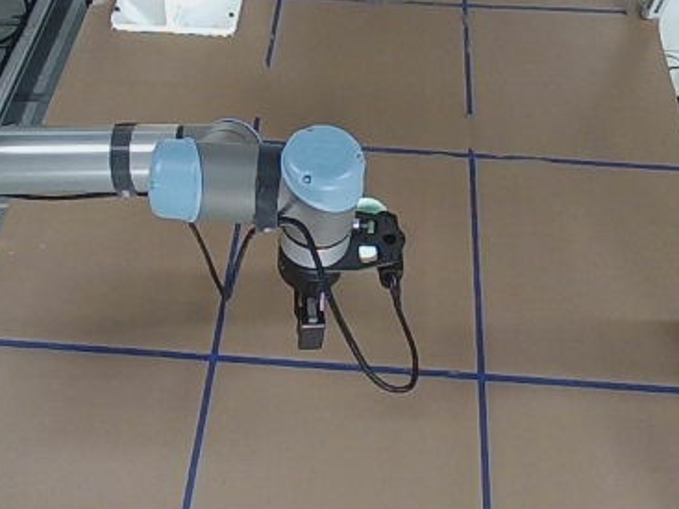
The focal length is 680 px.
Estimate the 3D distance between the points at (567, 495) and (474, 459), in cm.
12.8
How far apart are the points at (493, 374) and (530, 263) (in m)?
0.203
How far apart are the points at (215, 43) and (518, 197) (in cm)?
67.7
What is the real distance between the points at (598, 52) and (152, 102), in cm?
89.7
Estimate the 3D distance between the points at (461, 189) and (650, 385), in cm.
41.9
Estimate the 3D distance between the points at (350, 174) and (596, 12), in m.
1.066
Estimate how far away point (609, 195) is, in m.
1.193
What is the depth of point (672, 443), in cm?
95.7
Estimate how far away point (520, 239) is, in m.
1.143
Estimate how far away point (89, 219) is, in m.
1.160
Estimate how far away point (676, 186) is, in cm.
120.2
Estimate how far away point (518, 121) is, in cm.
128.9
